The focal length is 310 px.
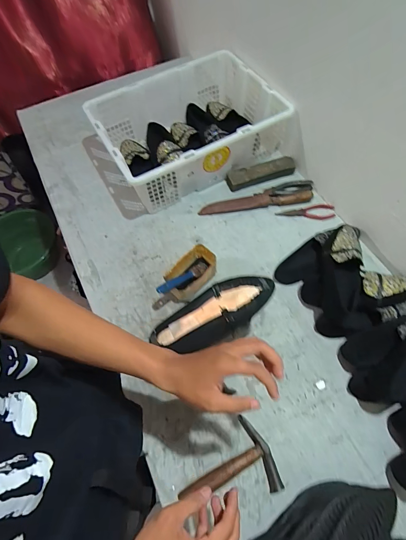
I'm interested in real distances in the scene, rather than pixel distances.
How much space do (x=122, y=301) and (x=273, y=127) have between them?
23.89 inches

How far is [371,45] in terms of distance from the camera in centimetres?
70.2

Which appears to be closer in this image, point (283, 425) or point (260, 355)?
point (260, 355)

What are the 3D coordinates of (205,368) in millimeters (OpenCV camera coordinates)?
(3, 124, 392)

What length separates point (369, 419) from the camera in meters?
0.611

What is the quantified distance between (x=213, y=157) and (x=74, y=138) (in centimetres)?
53.3

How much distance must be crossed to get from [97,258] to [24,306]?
0.413 meters

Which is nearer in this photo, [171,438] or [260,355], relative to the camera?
[260,355]

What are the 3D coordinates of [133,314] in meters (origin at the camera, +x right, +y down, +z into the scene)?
(-0.165, 0.106, 0.739)

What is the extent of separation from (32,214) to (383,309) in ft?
5.306

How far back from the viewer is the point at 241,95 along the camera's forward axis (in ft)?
3.079

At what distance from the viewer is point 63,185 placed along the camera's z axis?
0.910 metres

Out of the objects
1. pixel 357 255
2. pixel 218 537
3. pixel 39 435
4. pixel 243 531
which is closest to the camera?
pixel 39 435

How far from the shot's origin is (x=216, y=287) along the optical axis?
0.552 meters

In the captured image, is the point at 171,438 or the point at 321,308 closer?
the point at 171,438

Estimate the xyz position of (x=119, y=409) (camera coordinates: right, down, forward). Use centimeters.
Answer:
(-14.4, 24.0, 53.9)

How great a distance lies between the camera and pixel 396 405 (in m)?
0.614

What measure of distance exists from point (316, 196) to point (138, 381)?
2.159 ft

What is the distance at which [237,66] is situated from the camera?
2.853 feet

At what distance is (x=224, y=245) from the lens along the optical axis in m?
0.817

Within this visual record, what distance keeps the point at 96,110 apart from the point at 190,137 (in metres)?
0.263

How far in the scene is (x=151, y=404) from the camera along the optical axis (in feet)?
2.098

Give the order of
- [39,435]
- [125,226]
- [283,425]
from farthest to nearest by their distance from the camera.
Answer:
[125,226] > [283,425] > [39,435]
